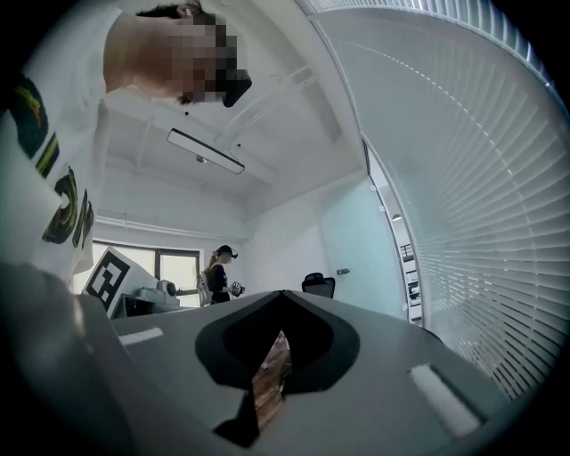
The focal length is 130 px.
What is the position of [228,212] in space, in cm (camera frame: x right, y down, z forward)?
(-145.9, -34.3, 336.0)

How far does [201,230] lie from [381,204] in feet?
11.18

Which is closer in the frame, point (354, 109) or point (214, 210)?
point (354, 109)

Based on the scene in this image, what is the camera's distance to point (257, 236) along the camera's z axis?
3.27 m

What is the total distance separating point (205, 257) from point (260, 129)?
3.05 metres

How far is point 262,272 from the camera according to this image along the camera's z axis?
2943 millimetres

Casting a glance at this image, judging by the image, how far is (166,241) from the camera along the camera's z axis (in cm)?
229.4

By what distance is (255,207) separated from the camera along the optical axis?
139.79 inches

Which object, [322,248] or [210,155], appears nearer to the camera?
[210,155]

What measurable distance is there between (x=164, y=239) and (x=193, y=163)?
5.661ft

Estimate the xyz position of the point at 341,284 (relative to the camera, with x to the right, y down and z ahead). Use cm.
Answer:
(91.2, 93.9, 193.2)

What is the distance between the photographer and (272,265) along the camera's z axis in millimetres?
2821

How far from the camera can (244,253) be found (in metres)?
3.45

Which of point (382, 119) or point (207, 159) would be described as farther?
point (207, 159)

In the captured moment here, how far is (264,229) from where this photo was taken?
125.69 inches

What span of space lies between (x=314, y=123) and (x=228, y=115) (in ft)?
5.20

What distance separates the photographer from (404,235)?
2223 millimetres
